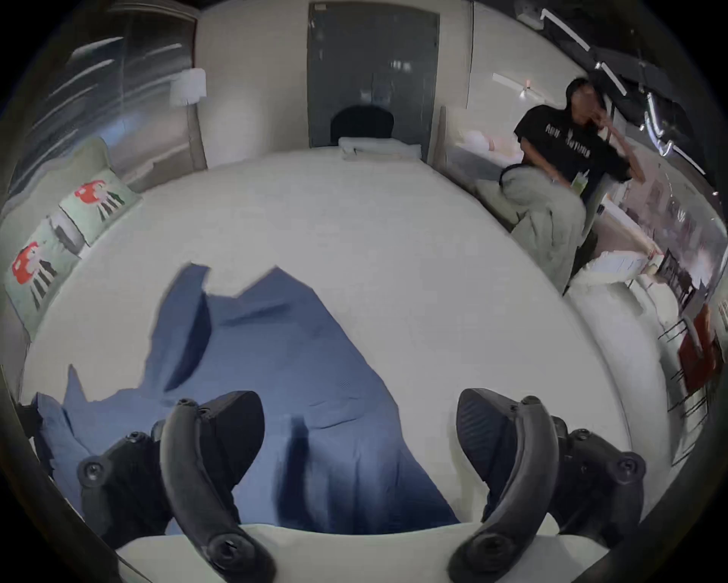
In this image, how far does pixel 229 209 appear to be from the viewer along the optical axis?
0.378 m

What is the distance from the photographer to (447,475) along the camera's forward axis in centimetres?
10.5

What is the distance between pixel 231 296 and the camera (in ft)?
0.677

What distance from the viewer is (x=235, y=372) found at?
14.4 centimetres

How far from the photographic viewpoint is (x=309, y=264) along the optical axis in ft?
0.818

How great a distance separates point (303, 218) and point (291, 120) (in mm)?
2477

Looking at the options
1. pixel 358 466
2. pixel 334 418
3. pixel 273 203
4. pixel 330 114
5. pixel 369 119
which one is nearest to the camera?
pixel 358 466

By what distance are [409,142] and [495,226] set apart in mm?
2554

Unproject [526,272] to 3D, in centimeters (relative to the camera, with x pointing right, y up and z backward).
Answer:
(24.4, 3.1, -26.3)

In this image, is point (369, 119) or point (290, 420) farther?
point (369, 119)

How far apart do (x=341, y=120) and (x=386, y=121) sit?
351 mm

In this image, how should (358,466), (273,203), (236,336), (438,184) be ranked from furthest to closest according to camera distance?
(438,184) → (273,203) → (236,336) → (358,466)

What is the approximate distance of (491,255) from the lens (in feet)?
0.932

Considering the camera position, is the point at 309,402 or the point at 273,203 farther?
the point at 273,203

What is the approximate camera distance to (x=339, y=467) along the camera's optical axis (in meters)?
0.106

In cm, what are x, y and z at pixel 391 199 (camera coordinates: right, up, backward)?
(5.5, 18.4, -40.1)

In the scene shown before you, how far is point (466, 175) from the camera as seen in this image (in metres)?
1.770

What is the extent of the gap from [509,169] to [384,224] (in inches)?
31.15

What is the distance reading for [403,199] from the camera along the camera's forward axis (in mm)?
403

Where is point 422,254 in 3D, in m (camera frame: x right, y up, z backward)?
(0.076, 0.049, -0.271)

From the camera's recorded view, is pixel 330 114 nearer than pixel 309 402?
No

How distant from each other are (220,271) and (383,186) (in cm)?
38.8

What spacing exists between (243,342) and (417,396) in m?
0.149
